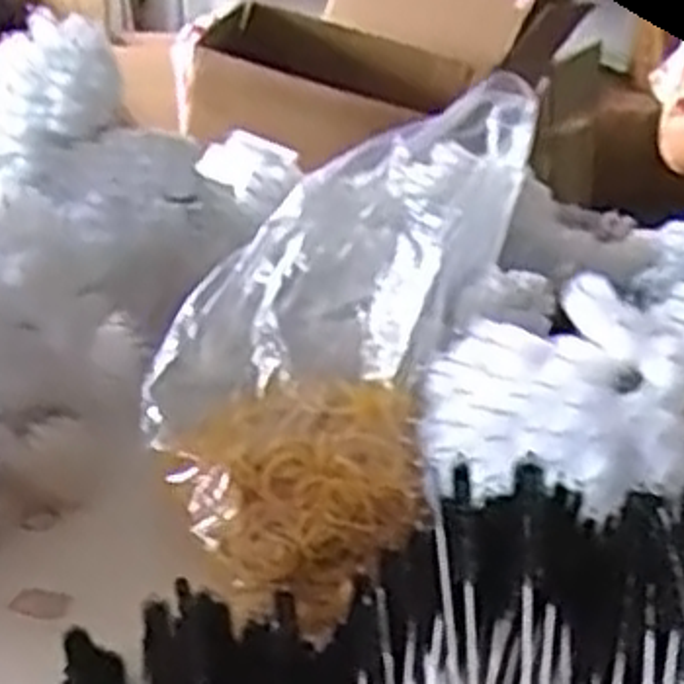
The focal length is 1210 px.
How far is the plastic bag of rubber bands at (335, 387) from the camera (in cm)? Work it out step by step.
Opposite edges: (494, 73), (321, 636)
Real span ≈ 36.1 cm
Span in the image = √((494 − 321)² + (636 − 73)²) = 589 px
Depth = focal length × real span / span in the image = 1210 × 36.1 / 589 = 74.2 cm
